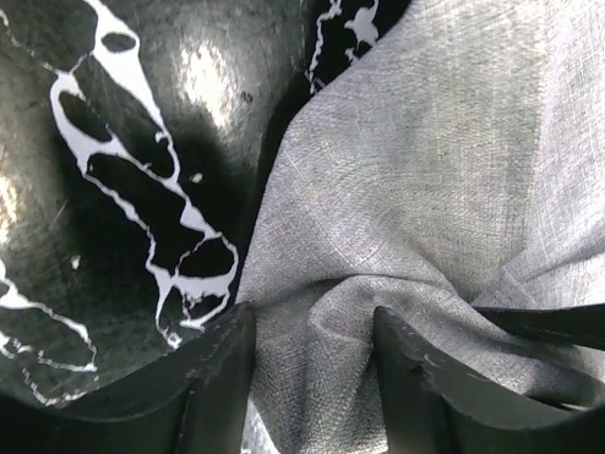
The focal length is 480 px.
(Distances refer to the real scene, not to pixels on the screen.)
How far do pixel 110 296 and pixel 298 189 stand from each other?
0.200 ft

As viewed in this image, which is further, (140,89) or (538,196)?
(538,196)

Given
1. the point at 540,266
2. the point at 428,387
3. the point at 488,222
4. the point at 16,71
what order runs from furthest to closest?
1. the point at 540,266
2. the point at 488,222
3. the point at 16,71
4. the point at 428,387

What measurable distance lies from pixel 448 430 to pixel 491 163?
4.16 inches

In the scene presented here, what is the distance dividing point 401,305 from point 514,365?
4.8cm

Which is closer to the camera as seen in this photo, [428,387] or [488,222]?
[428,387]

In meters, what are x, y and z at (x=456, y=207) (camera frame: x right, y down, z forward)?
(0.051, -0.006, 0.157)

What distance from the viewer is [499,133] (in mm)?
147

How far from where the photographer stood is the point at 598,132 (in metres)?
0.17

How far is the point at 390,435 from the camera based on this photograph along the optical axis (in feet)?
0.36

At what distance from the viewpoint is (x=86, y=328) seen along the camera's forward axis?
136 mm

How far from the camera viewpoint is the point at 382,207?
149mm

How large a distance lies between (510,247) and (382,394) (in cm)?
8.2

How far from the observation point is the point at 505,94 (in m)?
0.14

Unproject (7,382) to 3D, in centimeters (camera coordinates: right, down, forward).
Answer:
(-8.2, 4.3, 13.2)

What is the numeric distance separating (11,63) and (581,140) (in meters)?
0.17

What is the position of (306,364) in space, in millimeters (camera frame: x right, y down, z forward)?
(1, 40, 138)

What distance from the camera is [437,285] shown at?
0.16 meters

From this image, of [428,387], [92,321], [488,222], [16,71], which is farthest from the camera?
[488,222]

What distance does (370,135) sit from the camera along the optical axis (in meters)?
0.14

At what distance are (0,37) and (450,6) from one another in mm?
109

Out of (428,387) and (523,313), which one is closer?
(428,387)

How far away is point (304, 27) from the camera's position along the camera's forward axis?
0.13 metres
